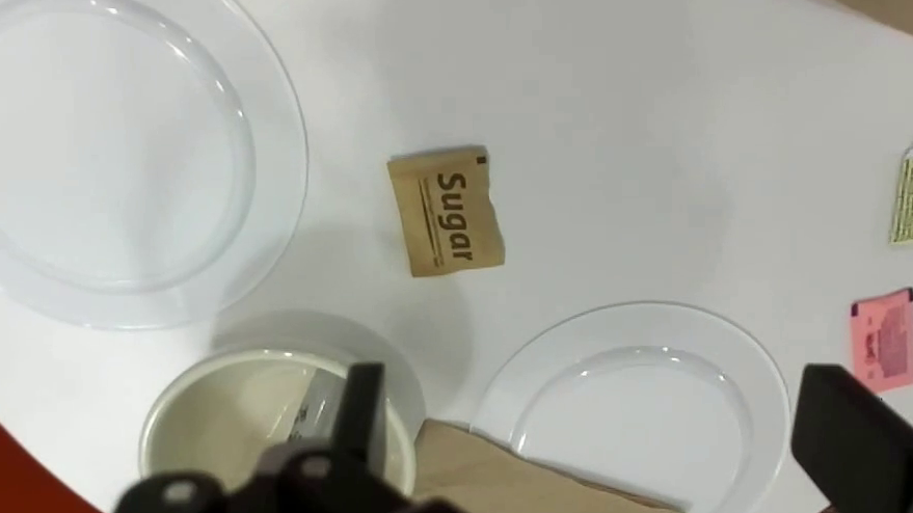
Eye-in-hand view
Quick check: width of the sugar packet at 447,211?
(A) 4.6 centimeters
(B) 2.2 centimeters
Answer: A
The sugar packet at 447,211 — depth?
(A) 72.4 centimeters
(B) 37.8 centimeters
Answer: B
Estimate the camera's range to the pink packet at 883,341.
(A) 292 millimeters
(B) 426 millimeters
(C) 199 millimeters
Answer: B
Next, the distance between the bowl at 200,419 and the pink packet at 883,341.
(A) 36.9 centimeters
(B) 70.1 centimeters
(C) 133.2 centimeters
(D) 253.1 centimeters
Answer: A
